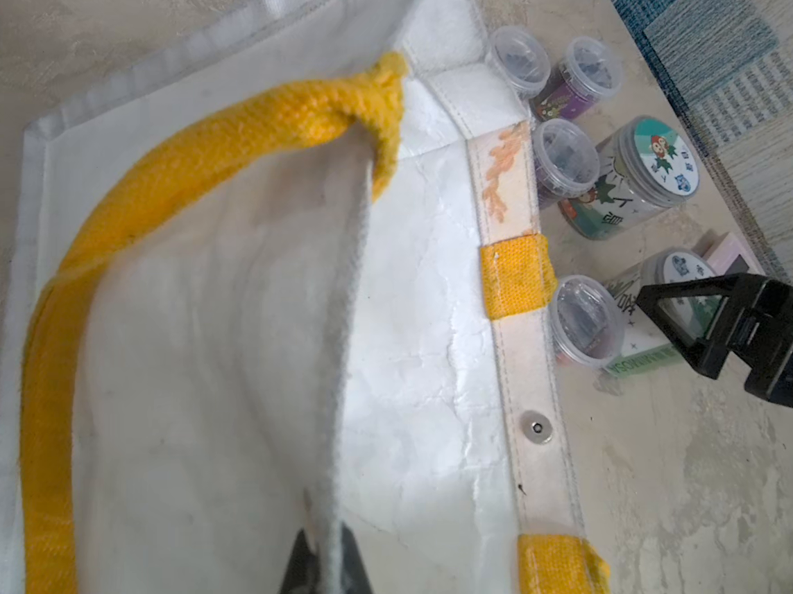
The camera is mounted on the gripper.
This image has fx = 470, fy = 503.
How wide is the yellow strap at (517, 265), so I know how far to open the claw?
1.5 in

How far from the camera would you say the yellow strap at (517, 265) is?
9.9 in

